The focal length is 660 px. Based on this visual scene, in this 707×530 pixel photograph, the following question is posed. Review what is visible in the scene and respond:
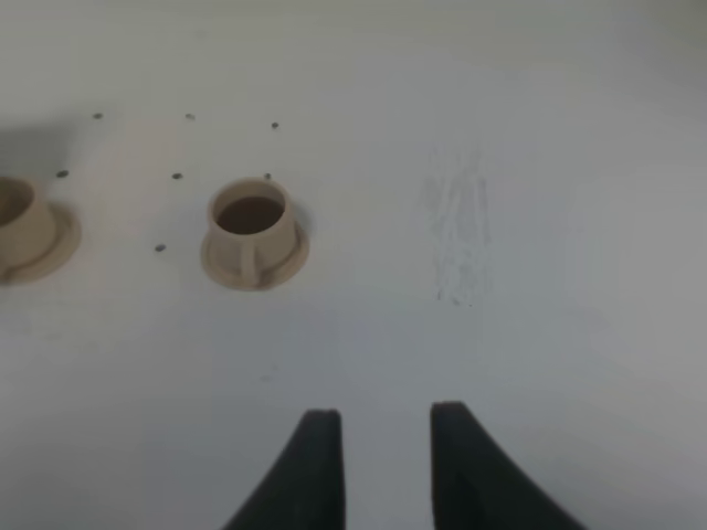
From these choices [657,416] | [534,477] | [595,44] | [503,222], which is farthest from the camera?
[595,44]

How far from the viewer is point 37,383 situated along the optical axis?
15.62 inches

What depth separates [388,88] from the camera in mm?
576

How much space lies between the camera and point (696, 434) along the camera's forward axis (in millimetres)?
98

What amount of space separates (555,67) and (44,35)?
47.6cm

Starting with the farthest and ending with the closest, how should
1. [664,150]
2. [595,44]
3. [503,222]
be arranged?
1. [595,44]
2. [664,150]
3. [503,222]

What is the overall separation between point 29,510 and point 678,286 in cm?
42.9

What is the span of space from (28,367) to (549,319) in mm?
320

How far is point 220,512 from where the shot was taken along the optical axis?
34.5 cm

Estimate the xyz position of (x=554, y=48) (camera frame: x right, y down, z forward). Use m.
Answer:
(0.184, -0.201, 0.609)

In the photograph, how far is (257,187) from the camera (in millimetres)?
442

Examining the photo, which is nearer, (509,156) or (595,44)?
(509,156)

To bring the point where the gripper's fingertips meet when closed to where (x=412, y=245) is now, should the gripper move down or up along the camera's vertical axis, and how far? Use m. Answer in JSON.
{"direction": "up", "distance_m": 0.047}

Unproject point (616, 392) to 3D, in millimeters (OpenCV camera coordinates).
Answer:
(152, 71, 385)

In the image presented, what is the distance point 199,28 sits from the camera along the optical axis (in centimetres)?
64.4

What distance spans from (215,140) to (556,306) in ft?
0.961

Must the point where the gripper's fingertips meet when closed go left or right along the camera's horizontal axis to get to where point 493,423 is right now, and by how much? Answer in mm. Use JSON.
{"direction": "right", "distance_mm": 75}

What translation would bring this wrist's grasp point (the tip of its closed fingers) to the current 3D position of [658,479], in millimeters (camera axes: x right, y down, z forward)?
(43, 2, -15)

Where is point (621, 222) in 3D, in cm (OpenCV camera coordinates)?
(18.9, -3.3, 46.9)

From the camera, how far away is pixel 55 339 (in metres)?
0.417

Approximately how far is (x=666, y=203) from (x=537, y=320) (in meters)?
0.148

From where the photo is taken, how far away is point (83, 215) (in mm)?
485

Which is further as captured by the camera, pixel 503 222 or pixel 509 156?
pixel 509 156

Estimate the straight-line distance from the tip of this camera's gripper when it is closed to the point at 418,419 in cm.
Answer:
26.4

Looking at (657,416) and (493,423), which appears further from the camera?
(493,423)

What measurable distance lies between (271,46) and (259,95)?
0.075 metres

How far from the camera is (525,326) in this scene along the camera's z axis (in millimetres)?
415
